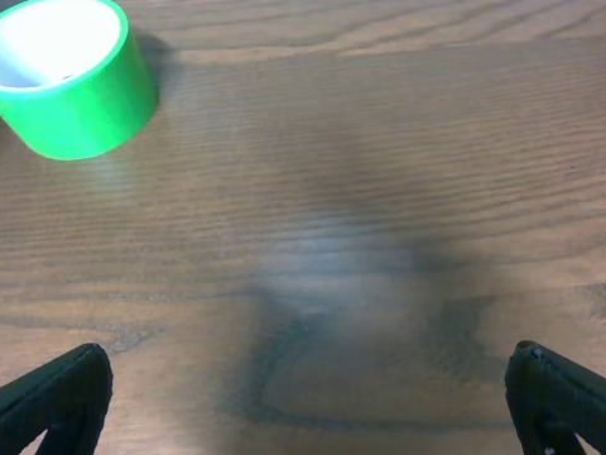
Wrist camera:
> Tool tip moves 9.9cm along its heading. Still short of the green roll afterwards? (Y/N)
Y
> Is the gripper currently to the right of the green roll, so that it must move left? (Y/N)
Y
